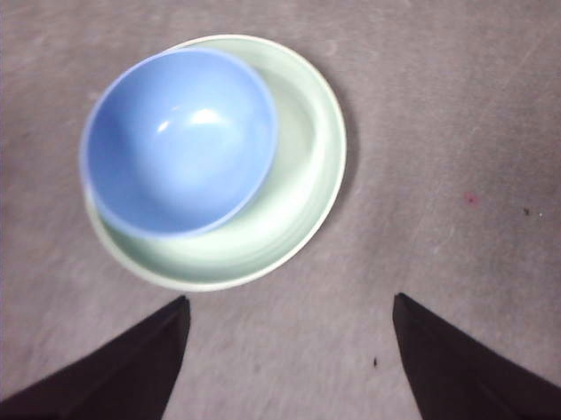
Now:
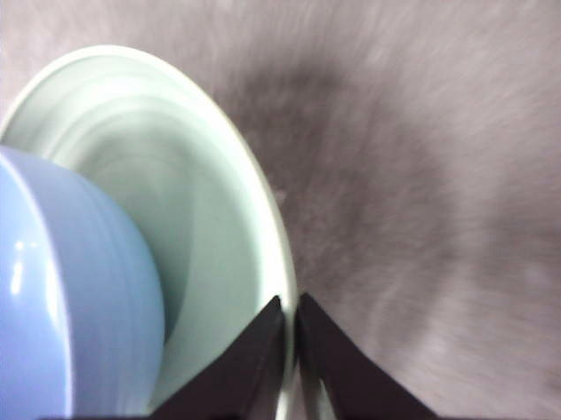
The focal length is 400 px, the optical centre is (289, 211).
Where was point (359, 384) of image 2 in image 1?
on the gripper
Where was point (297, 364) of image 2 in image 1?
on the gripper
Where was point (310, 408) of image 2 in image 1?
on the gripper
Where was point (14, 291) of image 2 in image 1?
out of view
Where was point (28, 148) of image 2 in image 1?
out of view
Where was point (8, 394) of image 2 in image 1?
out of view
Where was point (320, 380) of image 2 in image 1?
on the gripper
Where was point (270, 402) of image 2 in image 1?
on the gripper
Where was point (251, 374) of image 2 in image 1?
on the gripper
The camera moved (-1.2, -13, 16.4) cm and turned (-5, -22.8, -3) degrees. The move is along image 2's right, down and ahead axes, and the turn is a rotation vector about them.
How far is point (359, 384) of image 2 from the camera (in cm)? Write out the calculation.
Match in image 1: it moves with the camera, so can't triangulate
Depth by eye: about 7.5 cm
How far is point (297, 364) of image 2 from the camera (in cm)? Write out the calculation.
Match in image 1: it moves with the camera, so can't triangulate
Depth by eye: about 11.7 cm
